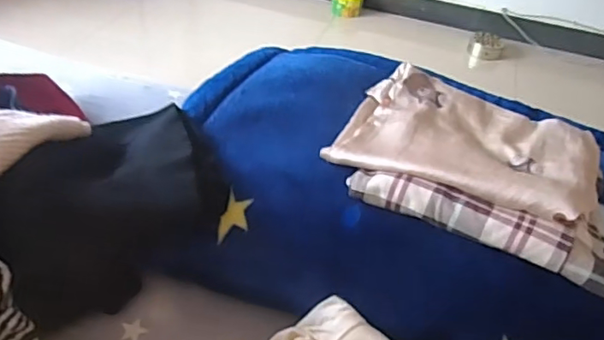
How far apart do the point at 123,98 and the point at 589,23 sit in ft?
7.38

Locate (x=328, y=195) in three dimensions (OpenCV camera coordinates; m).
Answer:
(0.030, 0.030, 0.627)

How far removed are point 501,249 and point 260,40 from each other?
223.9 centimetres

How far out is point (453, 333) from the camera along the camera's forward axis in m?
0.56

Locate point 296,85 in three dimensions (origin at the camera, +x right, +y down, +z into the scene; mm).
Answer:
(-7, -117, 762)

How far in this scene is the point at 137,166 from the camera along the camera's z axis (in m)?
0.64

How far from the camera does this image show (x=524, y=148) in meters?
0.65

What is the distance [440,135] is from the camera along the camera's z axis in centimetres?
65.4

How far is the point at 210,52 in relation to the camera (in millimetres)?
2570

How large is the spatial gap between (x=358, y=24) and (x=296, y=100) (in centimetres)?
194.4

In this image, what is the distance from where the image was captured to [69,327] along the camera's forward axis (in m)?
0.63

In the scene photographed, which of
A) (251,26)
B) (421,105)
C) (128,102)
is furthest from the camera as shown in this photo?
(251,26)

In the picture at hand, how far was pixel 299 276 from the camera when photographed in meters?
0.60

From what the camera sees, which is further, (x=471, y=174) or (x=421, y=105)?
(x=421, y=105)

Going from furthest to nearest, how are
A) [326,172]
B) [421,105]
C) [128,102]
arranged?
[128,102], [421,105], [326,172]

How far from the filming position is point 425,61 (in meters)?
2.40

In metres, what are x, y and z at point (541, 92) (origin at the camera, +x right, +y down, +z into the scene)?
(0.997, -0.320, 2.270)

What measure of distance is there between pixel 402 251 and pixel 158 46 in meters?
2.21

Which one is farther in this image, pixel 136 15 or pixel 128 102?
pixel 136 15

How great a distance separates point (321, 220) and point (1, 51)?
0.81 meters

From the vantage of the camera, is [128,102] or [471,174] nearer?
[471,174]

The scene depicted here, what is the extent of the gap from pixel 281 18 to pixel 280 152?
2.23m

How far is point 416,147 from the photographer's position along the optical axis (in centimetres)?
62.3
